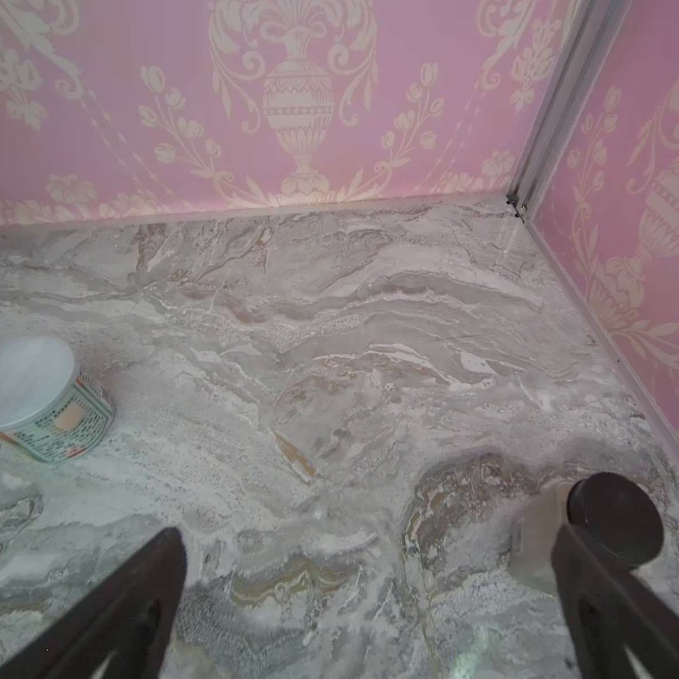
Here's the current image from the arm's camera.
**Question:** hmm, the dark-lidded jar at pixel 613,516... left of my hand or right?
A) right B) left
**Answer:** A

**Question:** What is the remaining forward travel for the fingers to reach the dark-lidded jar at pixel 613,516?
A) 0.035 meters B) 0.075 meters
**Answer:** B

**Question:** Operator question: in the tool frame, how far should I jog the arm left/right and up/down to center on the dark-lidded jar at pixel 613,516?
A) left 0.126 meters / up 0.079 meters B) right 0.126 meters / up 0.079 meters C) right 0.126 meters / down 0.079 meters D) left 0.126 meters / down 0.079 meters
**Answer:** C

